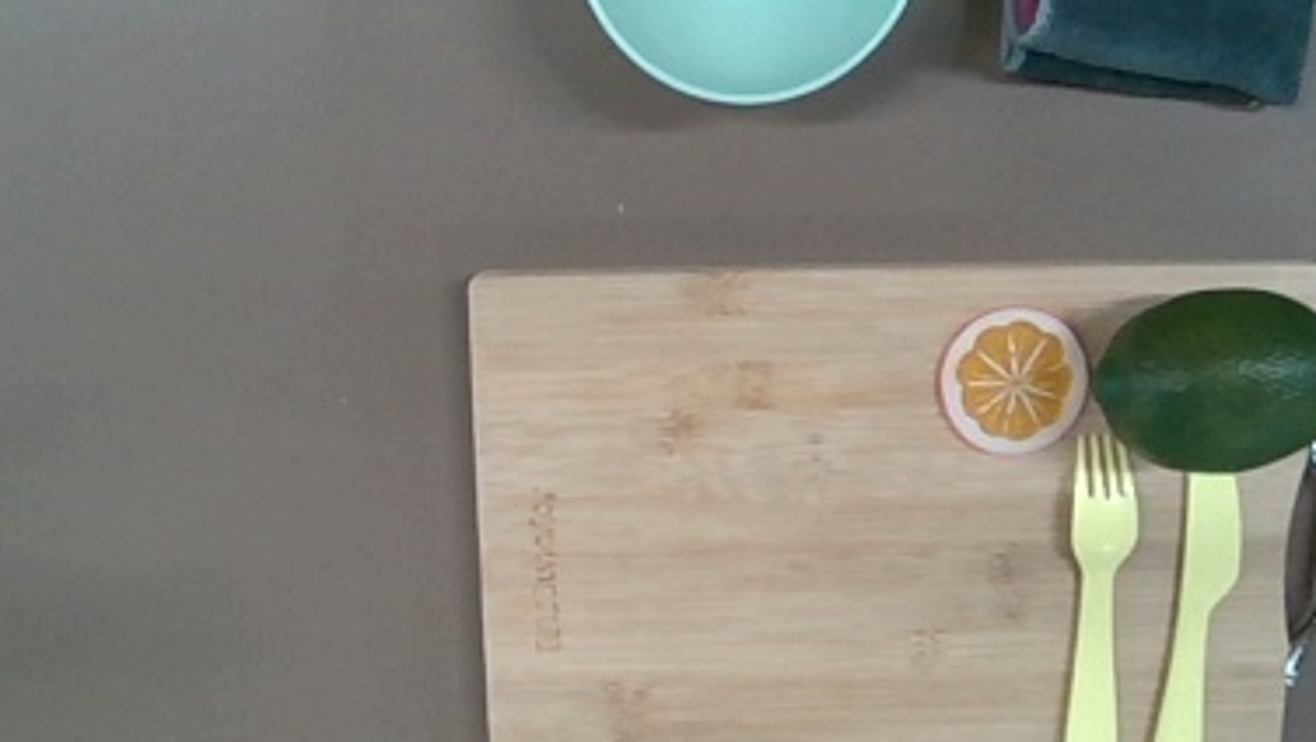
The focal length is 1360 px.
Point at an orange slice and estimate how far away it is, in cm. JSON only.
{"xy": [1013, 376], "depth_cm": 52.3}
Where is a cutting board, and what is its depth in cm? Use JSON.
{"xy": [778, 607], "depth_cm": 55.0}
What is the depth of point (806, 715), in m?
0.560
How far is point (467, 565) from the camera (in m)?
0.561
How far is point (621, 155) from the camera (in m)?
0.526
